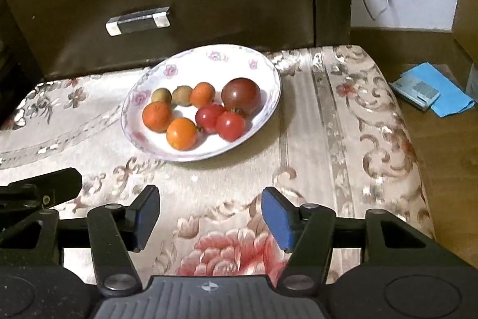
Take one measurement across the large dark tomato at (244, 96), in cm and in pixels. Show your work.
Real size: about 4.3 cm
Endpoints: (224, 87), (261, 105)
Apparent size = sqrt((261 - 224)^2 + (105 - 87)^2) = 41 px
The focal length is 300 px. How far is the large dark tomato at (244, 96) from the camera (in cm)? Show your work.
Distance = focal length * real size / apparent size = 300 * 4.3 / 41 = 31.5 cm
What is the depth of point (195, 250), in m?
0.243
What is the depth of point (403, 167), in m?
0.242
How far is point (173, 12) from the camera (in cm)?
37.8
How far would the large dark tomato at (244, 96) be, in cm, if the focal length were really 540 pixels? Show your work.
Distance = focal length * real size / apparent size = 540 * 4.3 / 41 = 56.6 cm
